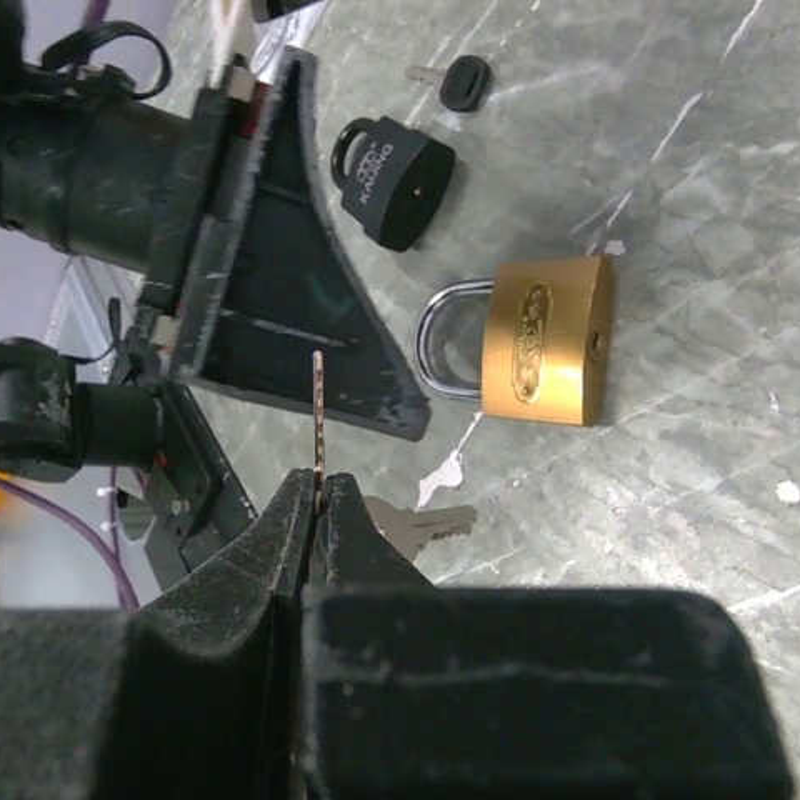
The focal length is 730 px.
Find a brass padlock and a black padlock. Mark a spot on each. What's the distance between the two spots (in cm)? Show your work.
Brass padlock: at (554, 295), depth ≈ 29.1 cm
Black padlock: at (390, 174), depth ≈ 35.2 cm
Difference in the image plane ≈ 9.2 cm
Depth difference = 35.2 − 29.1 = 6.1 cm
Total distance = √(difference in the image plane² + depth difference²) = √(9.2² + 6.1²) = 11.0 cm
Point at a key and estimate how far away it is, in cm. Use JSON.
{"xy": [460, 82], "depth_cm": 35.4}
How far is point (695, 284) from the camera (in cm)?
26.4
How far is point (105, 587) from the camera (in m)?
0.626
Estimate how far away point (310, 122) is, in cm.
20.7
